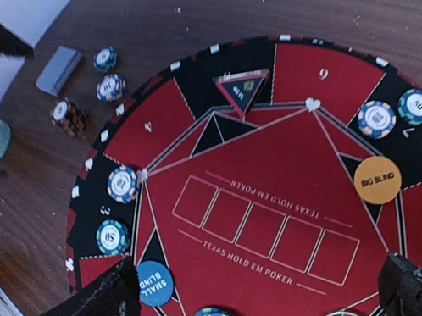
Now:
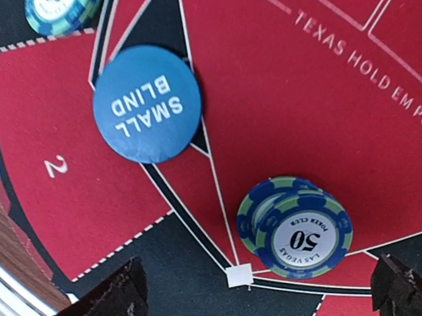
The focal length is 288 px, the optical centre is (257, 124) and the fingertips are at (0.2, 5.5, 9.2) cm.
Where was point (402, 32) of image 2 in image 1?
[251, 238]
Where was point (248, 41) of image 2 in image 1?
[187, 256]
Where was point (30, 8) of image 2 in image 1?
[99, 242]
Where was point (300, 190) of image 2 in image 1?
[212, 312]
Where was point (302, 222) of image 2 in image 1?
out of view
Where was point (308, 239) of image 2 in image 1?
out of view
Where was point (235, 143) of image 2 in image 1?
[189, 295]
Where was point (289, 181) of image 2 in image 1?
[209, 309]
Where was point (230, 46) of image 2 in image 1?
[181, 258]
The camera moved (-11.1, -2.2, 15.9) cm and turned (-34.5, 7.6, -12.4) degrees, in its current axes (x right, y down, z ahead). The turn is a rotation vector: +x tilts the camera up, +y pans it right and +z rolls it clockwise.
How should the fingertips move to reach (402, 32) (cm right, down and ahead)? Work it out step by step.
Match in image 1: (251, 238)
Lens distortion: too large to triangulate
Depth by eye: about 11.1 cm
Right of the camera: about 6.4 cm
Down from the camera: about -4.0 cm
From the fingertips = (right, down, depth) - fingertips = (6.4, -4.0, 11.1) - (0.2, 5.5, 9.2) = (6.2, -9.5, 1.9) cm
Between the fingers? no
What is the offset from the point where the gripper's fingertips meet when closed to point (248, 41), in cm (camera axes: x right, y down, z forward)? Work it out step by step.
Match in image 1: (187, 256)
Lens distortion: too large to triangulate
Depth by eye: about 11.1 cm
Right of the camera = (x - centre x) * depth / focal length = (248 - 257) * 11.1 / 288 = -0.3 cm
Down from the camera = (y - centre y) * depth / focal length = (41 - 124) * 11.1 / 288 = -3.2 cm
From the fingertips = (right, down, depth) - fingertips = (-0.3, -3.2, 11.1) - (0.2, 5.5, 9.2) = (-0.5, -8.7, 1.9) cm
Between the fingers? no
